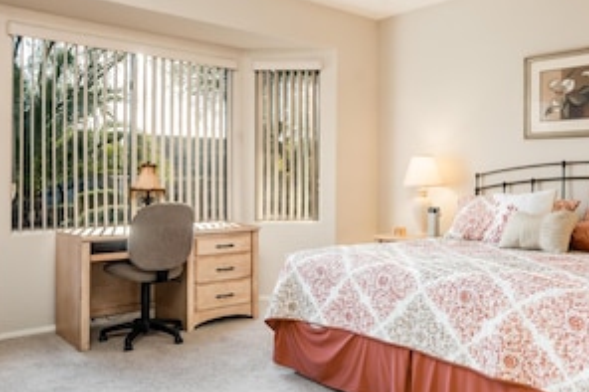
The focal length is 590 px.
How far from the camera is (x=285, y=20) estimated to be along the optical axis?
517 cm

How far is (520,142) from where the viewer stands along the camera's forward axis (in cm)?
460

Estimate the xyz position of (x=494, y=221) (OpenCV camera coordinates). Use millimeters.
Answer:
(1391, 183, 4004)

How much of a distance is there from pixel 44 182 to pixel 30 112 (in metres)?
0.52

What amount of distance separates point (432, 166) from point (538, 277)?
259cm

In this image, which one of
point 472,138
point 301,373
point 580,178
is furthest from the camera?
point 472,138

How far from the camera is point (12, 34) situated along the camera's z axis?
4479 millimetres

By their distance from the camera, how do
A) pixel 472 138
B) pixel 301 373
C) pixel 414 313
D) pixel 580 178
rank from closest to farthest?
pixel 414 313, pixel 301 373, pixel 580 178, pixel 472 138

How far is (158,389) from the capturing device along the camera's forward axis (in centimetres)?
329

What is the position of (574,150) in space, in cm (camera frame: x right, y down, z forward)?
(207, -33, 425)

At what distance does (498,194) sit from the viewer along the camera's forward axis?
4560mm

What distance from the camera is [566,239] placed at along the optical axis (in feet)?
10.9

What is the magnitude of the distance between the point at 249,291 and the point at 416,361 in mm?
2424

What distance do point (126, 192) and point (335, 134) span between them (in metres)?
1.92

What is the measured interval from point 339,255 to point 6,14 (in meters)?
3.01

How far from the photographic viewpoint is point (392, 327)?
2.79 m

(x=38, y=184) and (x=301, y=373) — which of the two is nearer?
(x=301, y=373)

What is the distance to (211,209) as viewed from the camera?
5.51 metres

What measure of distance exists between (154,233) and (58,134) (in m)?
1.33

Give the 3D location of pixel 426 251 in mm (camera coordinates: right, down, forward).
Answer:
(767, 324, 3344)

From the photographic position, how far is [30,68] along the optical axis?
461 centimetres

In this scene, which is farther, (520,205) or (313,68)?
(313,68)
